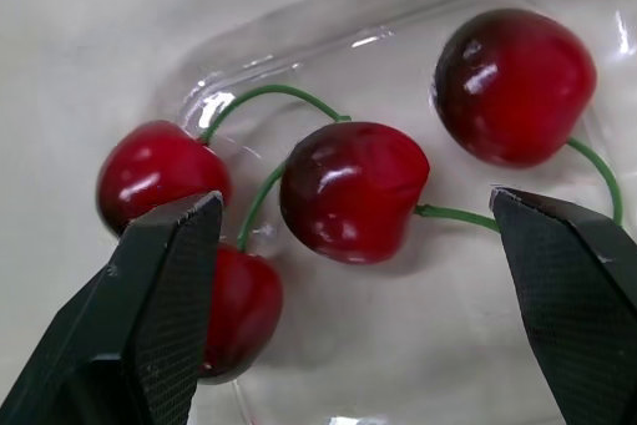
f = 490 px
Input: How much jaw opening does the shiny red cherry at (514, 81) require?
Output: 1.2 in.
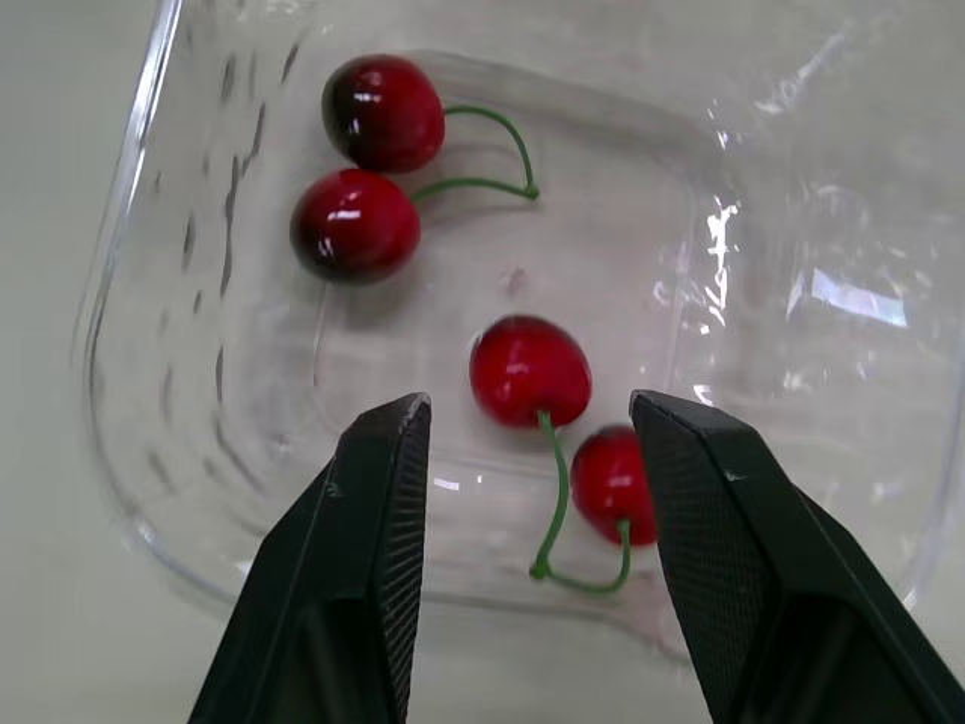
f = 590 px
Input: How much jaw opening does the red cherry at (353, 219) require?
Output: 1.2 in.
